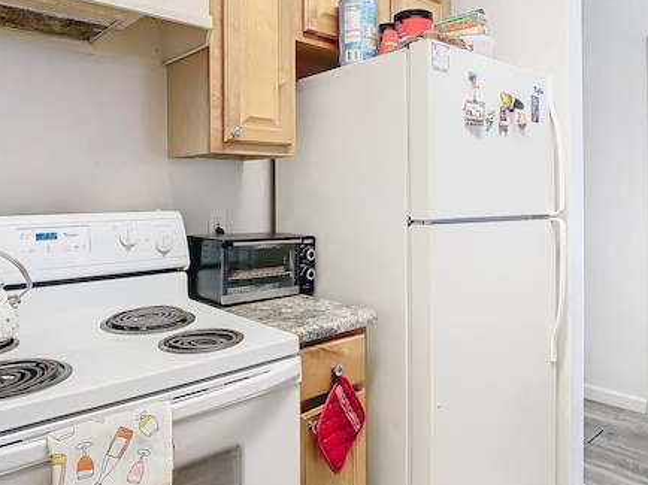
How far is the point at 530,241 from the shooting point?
1838 mm

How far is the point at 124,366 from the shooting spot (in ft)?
3.47

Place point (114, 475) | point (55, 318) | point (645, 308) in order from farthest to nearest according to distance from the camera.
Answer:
point (645, 308) → point (55, 318) → point (114, 475)

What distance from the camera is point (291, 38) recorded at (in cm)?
174

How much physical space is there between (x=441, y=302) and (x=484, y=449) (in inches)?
20.8

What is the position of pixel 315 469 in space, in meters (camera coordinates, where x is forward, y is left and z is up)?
(1.46, 0.02, -0.60)

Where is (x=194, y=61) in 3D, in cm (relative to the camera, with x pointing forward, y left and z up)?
(163, 40, 56)

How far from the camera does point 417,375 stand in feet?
5.12

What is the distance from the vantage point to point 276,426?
123cm

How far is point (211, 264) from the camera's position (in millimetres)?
1706

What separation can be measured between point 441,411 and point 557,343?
2.43ft

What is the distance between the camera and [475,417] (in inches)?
65.2

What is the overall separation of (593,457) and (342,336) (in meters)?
1.79

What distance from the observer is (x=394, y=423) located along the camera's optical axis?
63.9 inches

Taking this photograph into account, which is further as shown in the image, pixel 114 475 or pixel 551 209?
pixel 551 209

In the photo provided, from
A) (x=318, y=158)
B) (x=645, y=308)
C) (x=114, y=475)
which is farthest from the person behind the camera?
(x=645, y=308)

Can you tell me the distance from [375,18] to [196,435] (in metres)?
1.44

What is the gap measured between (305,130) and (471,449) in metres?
1.17

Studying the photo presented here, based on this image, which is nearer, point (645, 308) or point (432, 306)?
point (432, 306)

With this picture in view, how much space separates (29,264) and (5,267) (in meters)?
0.05

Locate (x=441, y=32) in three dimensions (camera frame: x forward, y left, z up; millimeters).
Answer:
(1827, -411, 739)

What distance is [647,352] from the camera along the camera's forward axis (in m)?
3.06

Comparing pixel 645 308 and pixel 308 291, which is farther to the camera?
pixel 645 308
